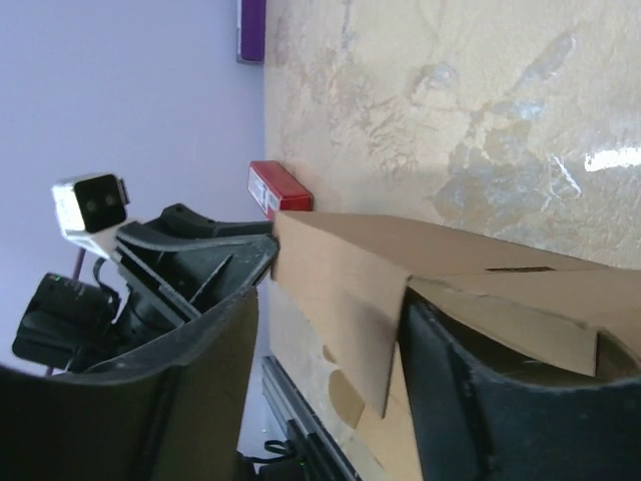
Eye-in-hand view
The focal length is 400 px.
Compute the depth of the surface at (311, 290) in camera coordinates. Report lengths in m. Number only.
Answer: 0.204
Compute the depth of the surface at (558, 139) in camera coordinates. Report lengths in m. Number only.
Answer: 0.171
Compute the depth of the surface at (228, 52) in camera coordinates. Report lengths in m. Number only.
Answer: 0.684
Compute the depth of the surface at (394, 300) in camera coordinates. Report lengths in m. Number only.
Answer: 0.131
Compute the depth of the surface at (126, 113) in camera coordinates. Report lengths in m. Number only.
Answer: 0.637
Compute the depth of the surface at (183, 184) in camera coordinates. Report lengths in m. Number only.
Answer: 0.681
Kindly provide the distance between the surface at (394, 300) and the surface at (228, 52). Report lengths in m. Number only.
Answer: 0.686
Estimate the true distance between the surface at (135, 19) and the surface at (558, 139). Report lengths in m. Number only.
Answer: 0.690
